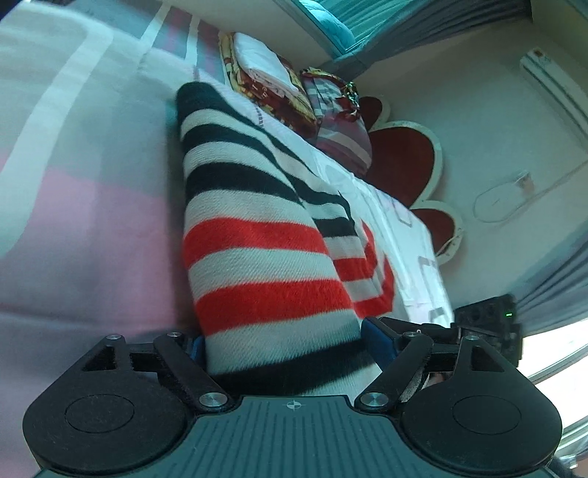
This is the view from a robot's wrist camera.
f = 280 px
**Question:** What's the distance to point (295, 46) from the camera position?
**Answer:** about 4.8ft

**Question:** Of point (215, 31) and point (346, 84), which lies nearer to the camera?
**Answer:** point (215, 31)

**Question:** How much distance separates the camera from point (402, 187)?
**Answer:** about 5.5ft

**Question:** What depth does the camera see point (503, 217) at?
**Answer:** about 4.2ft

**Question:** Need depth of point (294, 103) from the camera.
**Answer:** about 3.7ft

**Question:** Where along the depth axis is point (487, 264), counting from the camera?
**Answer:** about 4.4ft

**Question:** what's the real distance point (215, 31) to point (294, 103)
**Answer:** about 2.4ft

